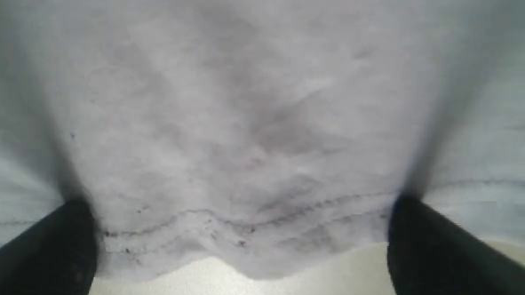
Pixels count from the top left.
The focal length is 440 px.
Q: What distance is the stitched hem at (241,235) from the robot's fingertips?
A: 0.2 cm
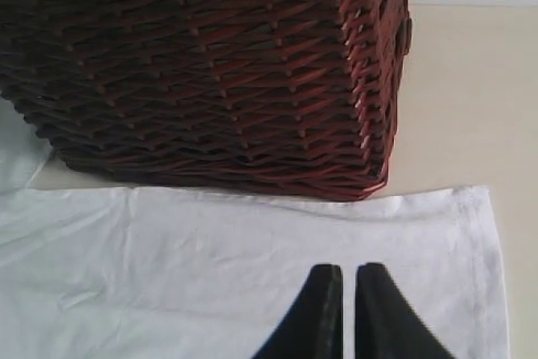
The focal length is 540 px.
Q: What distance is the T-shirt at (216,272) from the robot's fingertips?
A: 30.0 cm
